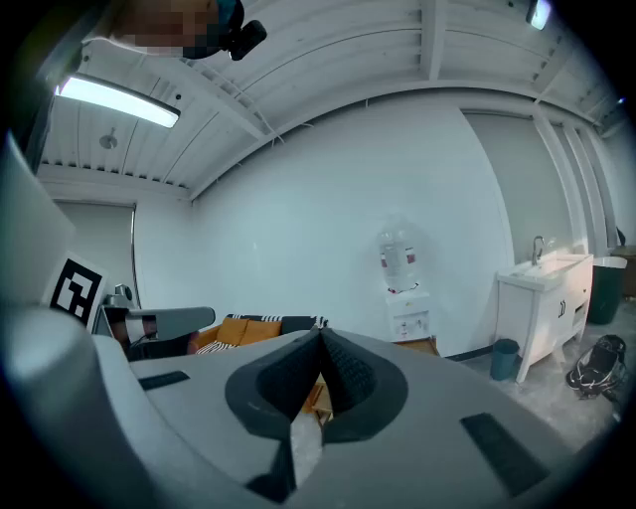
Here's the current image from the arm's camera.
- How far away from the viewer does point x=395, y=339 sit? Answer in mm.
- Close to 927 mm.
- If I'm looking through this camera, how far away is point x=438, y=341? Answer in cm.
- Close to 102.0 cm.
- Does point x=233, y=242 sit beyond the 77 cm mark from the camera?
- yes
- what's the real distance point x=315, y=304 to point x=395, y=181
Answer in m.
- About 1.364 m.
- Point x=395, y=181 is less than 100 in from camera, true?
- yes
